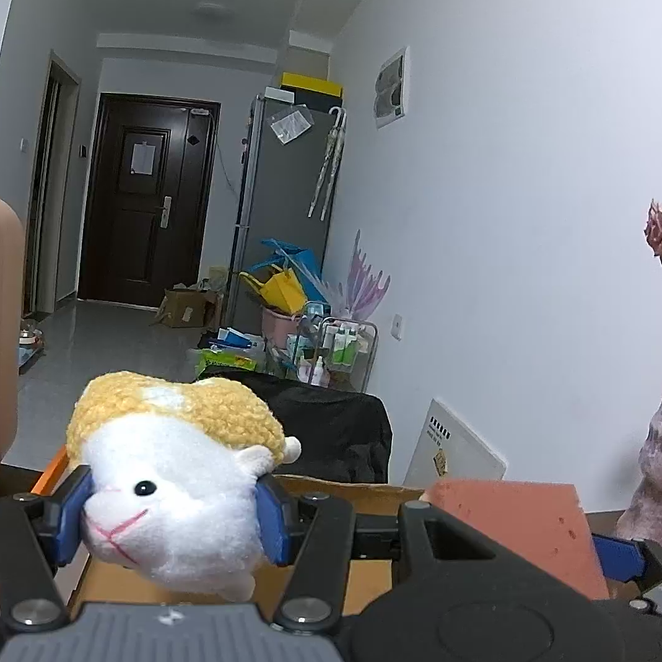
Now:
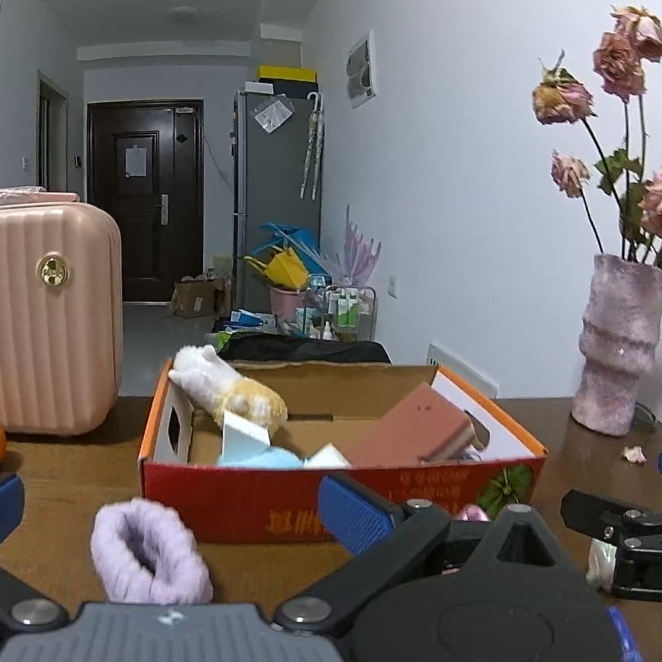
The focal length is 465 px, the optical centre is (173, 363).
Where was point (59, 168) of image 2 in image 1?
[61, 155]
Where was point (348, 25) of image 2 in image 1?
[383, 40]
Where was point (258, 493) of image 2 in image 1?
out of view
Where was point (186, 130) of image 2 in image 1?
[198, 133]
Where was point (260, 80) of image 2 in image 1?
[281, 88]
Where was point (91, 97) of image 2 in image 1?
[106, 86]
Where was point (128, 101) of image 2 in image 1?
[143, 96]
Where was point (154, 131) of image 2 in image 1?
[166, 129]
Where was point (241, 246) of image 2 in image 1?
[239, 261]
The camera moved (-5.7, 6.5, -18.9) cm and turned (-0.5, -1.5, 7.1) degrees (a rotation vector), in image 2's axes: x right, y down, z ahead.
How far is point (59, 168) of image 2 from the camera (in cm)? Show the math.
Same point in image 1: (61, 155)
Lens distortion: too large to triangulate
Estimated depth ≈ 370.1 cm
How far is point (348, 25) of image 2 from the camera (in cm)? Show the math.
Same point in image 1: (383, 40)
Lens distortion: too large to triangulate
Estimated depth ≈ 187.3 cm
